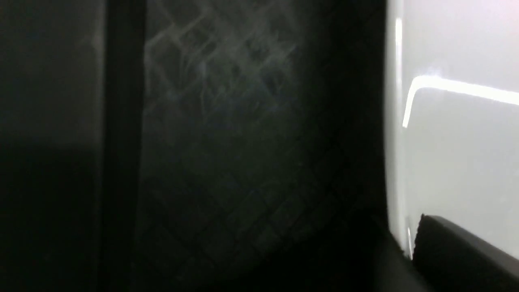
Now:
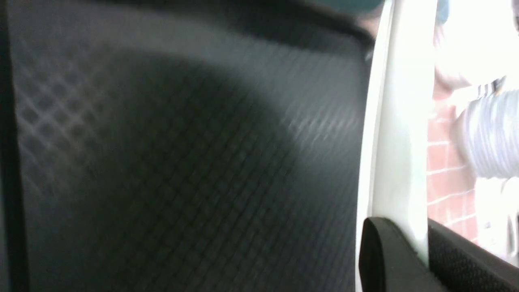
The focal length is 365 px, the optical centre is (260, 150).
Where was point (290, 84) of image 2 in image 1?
out of view
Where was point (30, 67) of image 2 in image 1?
out of view
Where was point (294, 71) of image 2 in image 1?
out of view
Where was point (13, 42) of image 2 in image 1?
out of view
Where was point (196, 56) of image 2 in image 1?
out of view
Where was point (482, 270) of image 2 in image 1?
on the gripper
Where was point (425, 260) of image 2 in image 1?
on the gripper
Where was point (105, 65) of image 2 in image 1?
out of view
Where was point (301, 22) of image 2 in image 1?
out of view
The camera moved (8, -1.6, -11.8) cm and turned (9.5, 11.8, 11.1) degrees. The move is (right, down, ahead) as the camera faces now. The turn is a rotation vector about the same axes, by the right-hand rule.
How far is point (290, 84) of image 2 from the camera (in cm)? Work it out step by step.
In image 1: out of view, so can't triangulate
Depth ≈ 34.9 cm
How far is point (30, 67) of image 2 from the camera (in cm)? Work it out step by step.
In image 1: out of view, so can't triangulate
Depth ≈ 19.9 cm
